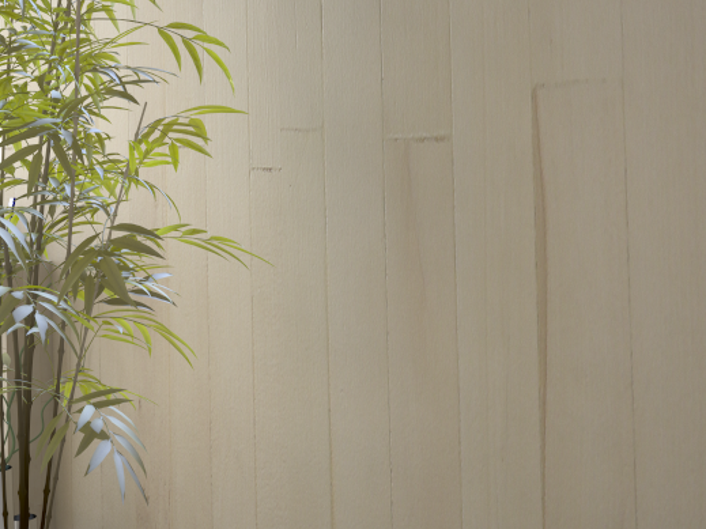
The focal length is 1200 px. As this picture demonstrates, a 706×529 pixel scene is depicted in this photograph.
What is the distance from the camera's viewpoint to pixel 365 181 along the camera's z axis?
7.30 feet

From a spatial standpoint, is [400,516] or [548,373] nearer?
[548,373]

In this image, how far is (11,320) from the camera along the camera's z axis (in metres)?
1.91

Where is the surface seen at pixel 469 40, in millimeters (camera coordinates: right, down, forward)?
(195, -371, 1974)

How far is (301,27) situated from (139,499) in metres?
1.30

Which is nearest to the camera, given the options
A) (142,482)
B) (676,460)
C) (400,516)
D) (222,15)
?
(676,460)

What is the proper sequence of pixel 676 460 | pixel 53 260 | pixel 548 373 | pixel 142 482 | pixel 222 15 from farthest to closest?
pixel 53 260 → pixel 142 482 → pixel 222 15 → pixel 548 373 → pixel 676 460

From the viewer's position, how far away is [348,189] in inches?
89.2

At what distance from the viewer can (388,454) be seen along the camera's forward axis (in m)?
2.23

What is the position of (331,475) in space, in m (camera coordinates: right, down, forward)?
(-0.04, 0.40, 2.38)

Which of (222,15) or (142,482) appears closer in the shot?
(222,15)

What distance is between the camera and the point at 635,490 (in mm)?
1790

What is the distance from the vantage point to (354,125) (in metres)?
2.24

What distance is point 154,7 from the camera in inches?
110

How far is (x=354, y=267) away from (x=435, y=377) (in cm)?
28

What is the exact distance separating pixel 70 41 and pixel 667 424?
1.12 m

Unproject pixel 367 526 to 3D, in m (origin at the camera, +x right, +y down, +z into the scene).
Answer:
(0.03, 0.48, 2.30)

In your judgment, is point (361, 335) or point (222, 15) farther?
point (222, 15)

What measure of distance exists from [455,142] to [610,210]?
344 millimetres

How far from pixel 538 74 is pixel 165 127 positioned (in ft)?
2.67

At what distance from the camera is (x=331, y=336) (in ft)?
7.70

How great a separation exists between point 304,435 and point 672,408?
910mm

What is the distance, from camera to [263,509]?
2578 mm
